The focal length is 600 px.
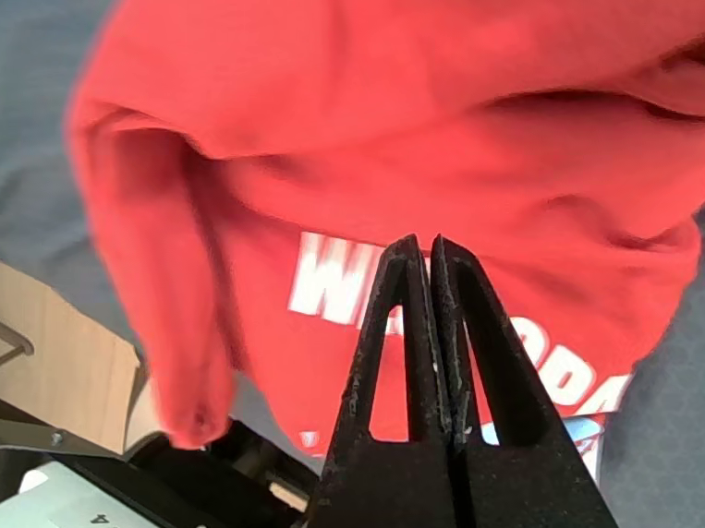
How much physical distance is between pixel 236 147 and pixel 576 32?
7.8 centimetres

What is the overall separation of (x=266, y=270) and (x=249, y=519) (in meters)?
0.383

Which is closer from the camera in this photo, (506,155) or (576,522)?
(576,522)

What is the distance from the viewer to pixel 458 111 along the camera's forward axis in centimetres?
12.7

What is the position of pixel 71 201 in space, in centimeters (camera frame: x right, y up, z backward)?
(-12.2, 2.7, -26.3)

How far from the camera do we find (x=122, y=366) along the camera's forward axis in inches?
52.47

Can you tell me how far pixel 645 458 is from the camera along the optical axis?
180 mm

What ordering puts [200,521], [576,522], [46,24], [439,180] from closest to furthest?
[576,522], [439,180], [46,24], [200,521]

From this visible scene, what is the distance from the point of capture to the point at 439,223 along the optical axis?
151 millimetres

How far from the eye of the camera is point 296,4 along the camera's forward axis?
12.7 centimetres

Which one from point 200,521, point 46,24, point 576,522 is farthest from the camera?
point 200,521

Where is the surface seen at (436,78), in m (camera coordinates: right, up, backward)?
(0.017, 0.037, -0.119)

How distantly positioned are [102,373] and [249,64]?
53.88 inches

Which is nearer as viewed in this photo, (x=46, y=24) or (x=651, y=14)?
(x=651, y=14)

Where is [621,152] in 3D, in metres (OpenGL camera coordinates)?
(0.059, 0.024, -0.128)

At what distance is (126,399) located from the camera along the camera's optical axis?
134.5 centimetres

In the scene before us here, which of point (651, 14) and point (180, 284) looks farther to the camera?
point (180, 284)

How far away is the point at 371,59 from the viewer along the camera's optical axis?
0.121m

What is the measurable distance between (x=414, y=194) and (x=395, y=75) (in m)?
0.037

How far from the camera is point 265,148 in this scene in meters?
0.140

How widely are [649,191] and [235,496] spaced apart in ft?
1.533

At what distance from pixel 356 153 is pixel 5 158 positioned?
0.195 m

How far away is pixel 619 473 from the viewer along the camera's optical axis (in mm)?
184
